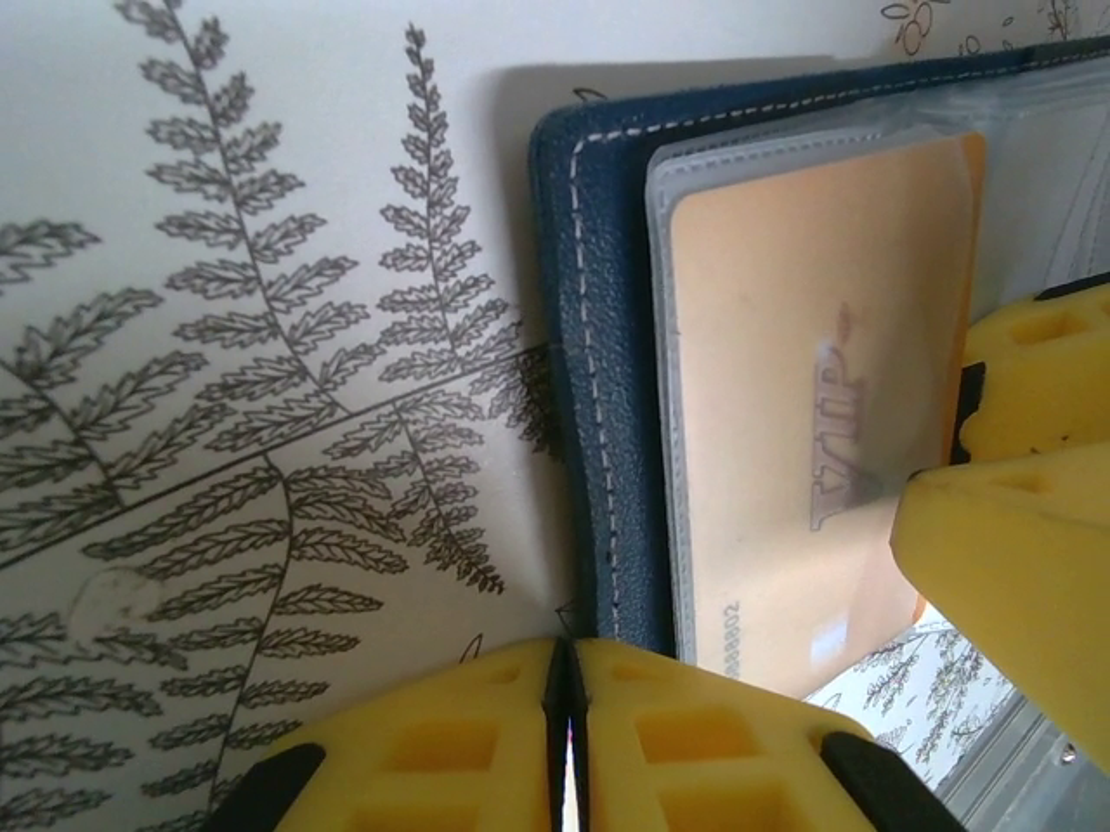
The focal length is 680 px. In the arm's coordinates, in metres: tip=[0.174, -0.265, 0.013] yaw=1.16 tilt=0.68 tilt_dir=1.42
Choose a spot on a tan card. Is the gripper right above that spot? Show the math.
Tan card: pixel (822, 278)
Where the gripper would land: (566, 658)
Offset right in the image ≈ 0.028 m
Offset up in the image ≈ 0.051 m
Image right, in the arm's axes = (cos(yaw), sin(yaw)) = (cos(1.16), sin(1.16)) = (0.399, 0.917)
Image up, in the arm's axes = (-sin(yaw), cos(yaw)) = (-0.917, 0.399)
Move = offset right · image right + offset up · image up = 0.028 · (0.399, 0.917) + 0.051 · (-0.917, 0.399) = (-0.036, 0.046) m
New position = tip + move = (0.174, -0.265) + (-0.036, 0.046) = (0.138, -0.219) m
Distance to move = √((-0.036)² + 0.046²) = 0.058 m
Lined up (within 0.02 m)? 0.058 ≥ 0.02, so no
